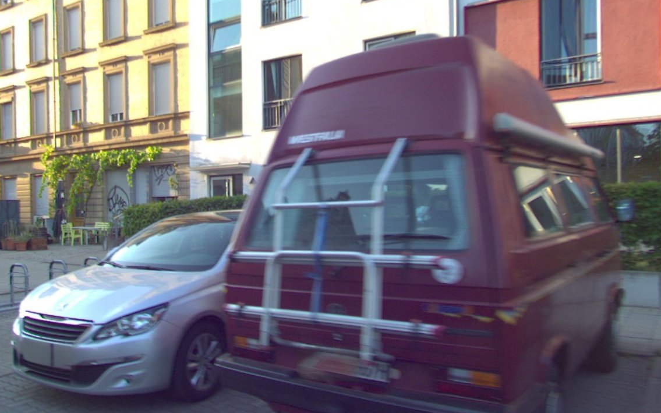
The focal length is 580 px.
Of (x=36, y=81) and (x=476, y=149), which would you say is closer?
(x=476, y=149)

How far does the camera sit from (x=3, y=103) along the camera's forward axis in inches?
1124

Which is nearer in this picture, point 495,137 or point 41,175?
point 495,137

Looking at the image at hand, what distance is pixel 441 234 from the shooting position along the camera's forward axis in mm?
3641

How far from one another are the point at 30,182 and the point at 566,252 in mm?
27927

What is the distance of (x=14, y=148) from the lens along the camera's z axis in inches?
1103

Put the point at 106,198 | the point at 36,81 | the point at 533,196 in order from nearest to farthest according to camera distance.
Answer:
the point at 533,196, the point at 106,198, the point at 36,81

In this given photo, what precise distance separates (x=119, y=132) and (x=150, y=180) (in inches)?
107

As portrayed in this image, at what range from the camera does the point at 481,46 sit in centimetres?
335

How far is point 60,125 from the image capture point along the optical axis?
2615cm

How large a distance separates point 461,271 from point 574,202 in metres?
2.94

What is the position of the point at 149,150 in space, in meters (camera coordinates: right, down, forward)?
(-7.26, -2.19, 22.59)

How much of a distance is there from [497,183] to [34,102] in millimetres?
29432

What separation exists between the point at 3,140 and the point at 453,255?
31.6m

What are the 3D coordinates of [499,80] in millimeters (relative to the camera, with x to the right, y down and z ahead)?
(888, -654, 3268)

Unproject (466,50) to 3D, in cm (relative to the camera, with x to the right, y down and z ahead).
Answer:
(74, -83, 335)

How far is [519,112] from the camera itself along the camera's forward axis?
121 inches

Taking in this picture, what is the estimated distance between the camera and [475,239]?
3076mm

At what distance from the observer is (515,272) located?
109 inches

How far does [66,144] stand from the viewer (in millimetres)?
25844

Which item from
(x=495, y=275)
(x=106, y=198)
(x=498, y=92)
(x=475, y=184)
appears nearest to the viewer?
(x=495, y=275)

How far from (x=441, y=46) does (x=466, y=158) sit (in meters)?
0.72

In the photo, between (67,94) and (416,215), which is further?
(67,94)
